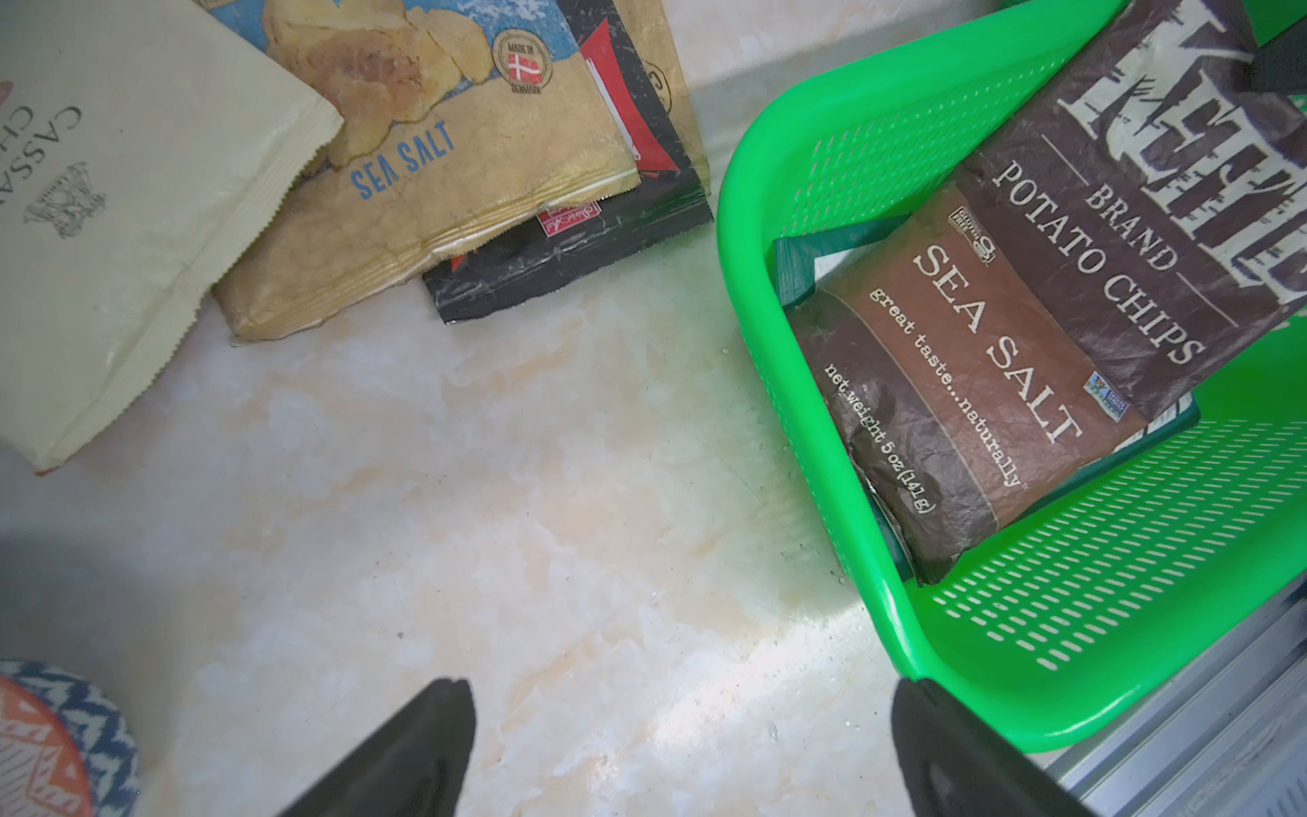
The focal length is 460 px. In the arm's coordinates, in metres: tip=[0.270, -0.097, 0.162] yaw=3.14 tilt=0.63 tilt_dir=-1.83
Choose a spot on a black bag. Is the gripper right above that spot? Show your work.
Black bag: pixel (566, 269)
Where the gripper would land: (617, 574)
Gap right in the picture ≈ -0.029 m
Gap up in the picture ≈ 0.149 m
Picture right, in the arm's axes = (cos(yaw), sin(yaw)) = (cos(3.14), sin(3.14)) = (-1.000, 0.002)
Picture up, in the arm's axes = (-sin(yaw), cos(yaw)) = (-0.002, -1.000)
Move = gap right × picture right + gap up × picture up = -0.029 × (-1.000, 0.002) + 0.149 × (-0.002, -1.000) = (0.029, -0.149) m
Goal = tip + move = (0.270, -0.097) + (0.029, -0.149) = (0.299, -0.246) m
Length of the move = √(0.029² + (-0.149)²) = 0.152 m
Lined up (within 0.02 m)? 0.152 ≥ 0.02, so no
